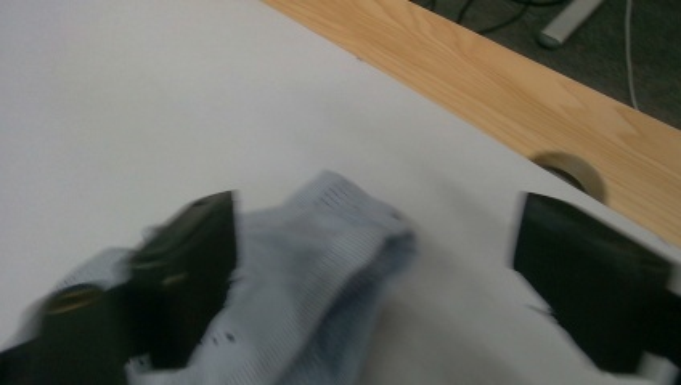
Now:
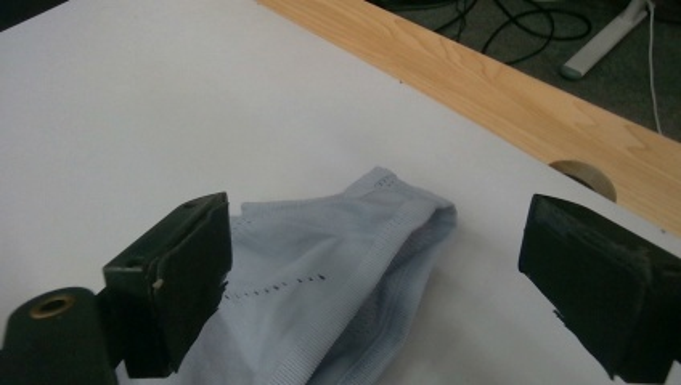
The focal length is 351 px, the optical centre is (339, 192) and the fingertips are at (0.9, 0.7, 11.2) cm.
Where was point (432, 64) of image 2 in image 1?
[399, 36]
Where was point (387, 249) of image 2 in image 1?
[323, 294]
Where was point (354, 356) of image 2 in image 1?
out of view
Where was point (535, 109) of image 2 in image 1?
[516, 90]
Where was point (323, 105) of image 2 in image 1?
[267, 90]
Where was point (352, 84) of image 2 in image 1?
[302, 62]
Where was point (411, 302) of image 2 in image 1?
[357, 348]
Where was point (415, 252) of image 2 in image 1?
[368, 284]
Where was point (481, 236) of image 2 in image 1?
[451, 253]
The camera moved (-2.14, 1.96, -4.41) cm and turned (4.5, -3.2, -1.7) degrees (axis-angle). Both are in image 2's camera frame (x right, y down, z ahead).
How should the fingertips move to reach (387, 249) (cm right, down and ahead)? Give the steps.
Same point in image 1: (323, 294)
Lens distortion: small
Without the rotation = (323, 294) rotated by (-4.5, 3.2, 1.7) degrees = (339, 324)
Parallax in y = 324 - 249 = 75 px
Pixels from centre = 324 - 192 = 132 px
Depth = (focal length * move down - pixels from centre * move ahead) / parallax = (351 * 1.96 - 132 * (-4.41)) / 75 = (687.96 - (-582.12)) / 75 = 1270.08 / 75 = 16.9 cm
Right of the camera = (x - centre x) * depth / focal length = (387 - 339) * 16.9 / 351 = 2.3 cm
Down from the camera = (y - centre y) * depth / focal length = (249 - 192) * 16.9 / 351 = 2.7 cm
From the fingertips = (right, down, depth) - fingertips = (2.3, 2.7, 16.9) - (0.9, 0.7, 11.2) = (1.4, 2.0, 5.7) cm
Between the fingers? no
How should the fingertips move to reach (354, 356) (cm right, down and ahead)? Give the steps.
Same point in image 1: out of view, so can't triangulate
Depth ≈ 17.2 cm
Right of the camera ≈ 0.7 cm
Down from the camera ≈ 8.2 cm
From the fingertips = (right, down, depth) - fingertips = (0.7, 8.2, 17.2) - (0.9, 0.7, 11.2) = (-0.2, 7.5, 6.0) cm
Between the fingers? no
